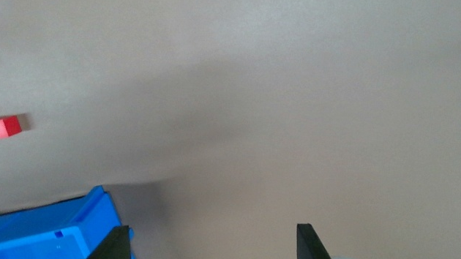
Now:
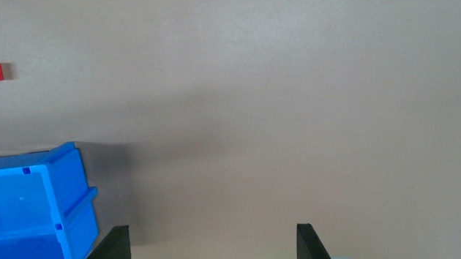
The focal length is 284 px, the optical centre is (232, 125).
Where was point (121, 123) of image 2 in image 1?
[148, 160]
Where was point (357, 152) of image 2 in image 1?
[410, 161]
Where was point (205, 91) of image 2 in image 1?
[234, 116]
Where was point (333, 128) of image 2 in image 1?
[381, 138]
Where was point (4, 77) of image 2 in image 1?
[22, 129]
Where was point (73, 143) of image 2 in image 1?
[101, 187]
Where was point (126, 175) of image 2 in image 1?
[160, 212]
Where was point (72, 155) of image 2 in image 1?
[102, 201]
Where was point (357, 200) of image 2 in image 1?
[414, 212]
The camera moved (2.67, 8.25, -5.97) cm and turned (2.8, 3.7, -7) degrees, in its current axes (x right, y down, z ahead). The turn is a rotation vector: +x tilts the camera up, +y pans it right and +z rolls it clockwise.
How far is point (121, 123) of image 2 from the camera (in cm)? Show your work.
Same point in image 1: (148, 160)
Lens distortion: small
Without the rotation = (148, 160) rotated by (-2.8, -3.7, 7) degrees = (122, 163)
Shift in y = 163 − 123 = 40 px
Pixels from centre = 163 − 125 = 38 px
Depth = (focal length × move down − pixels from centre × move ahead) ÷ shift = (284 × 8.25 − 38 × (-5.97)) ÷ 40 = (2343 − (-226.86)) ÷ 40 = 2569.86 ÷ 40 = 64.2 cm
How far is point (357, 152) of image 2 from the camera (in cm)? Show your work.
Same point in image 1: (410, 161)
Lens distortion: small
Without the rotation = (410, 161) rotated by (-2.8, -3.7, 7) degrees = (381, 193)
Shift in y = 193 − 152 = 41 px
Pixels from centre = 193 − 125 = 68 px
Depth = (focal length × move down − pixels from centre × move ahead) ÷ shift = (284 × 8.25 − 68 × (-5.97)) ÷ 41 = (2343 − (-405.96)) ÷ 41 = 2748.96 ÷ 41 = 67.0 cm
